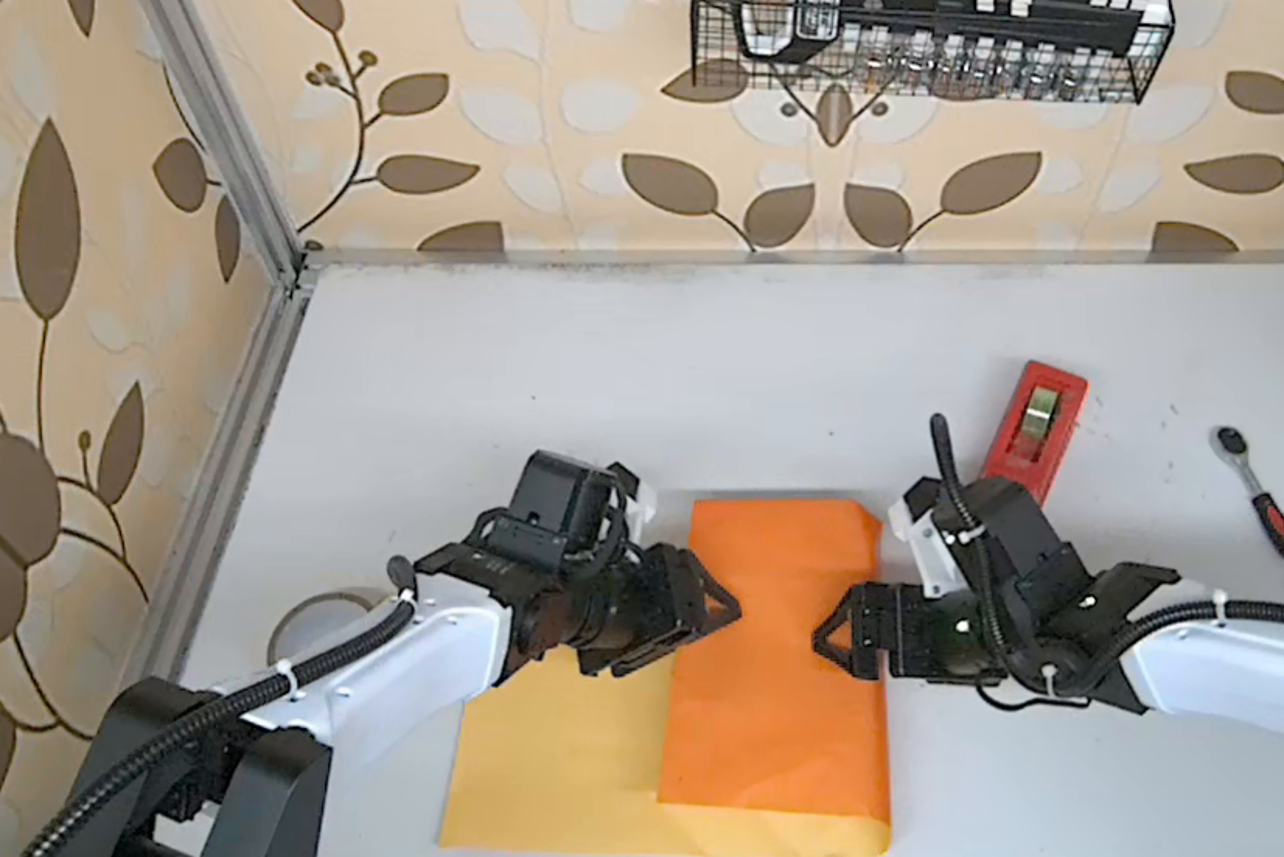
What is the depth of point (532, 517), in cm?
71.6
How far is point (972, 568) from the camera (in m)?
0.725
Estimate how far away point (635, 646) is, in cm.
79.1
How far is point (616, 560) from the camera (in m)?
0.799
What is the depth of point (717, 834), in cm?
84.0
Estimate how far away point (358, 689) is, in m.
0.522
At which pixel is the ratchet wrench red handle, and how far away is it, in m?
(1228, 440), 1.063 m
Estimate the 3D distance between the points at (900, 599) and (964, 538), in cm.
11.3
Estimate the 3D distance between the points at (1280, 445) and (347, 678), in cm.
86.4
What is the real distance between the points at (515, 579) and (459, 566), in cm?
3.3
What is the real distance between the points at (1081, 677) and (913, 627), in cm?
16.3
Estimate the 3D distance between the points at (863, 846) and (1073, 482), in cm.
38.9
